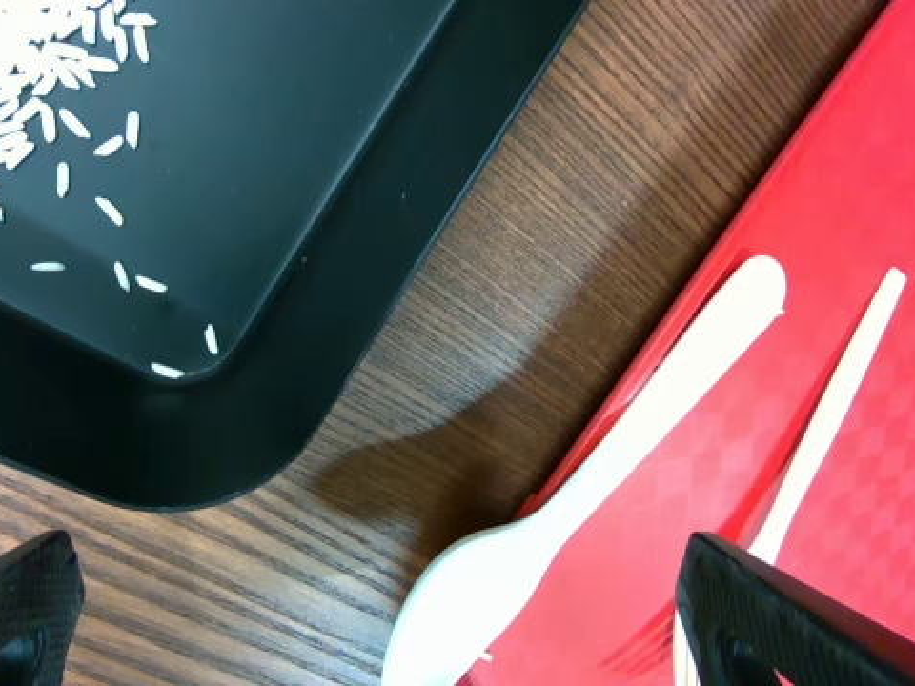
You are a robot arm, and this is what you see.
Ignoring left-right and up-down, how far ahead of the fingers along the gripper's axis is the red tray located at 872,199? Approximately 12.0 cm.
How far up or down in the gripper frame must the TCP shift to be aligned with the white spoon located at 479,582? 4.4 cm down.
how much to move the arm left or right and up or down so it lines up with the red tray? 15.1 cm right and 2.9 cm up.
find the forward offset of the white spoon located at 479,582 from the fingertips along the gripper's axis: Approximately 3.7 cm.
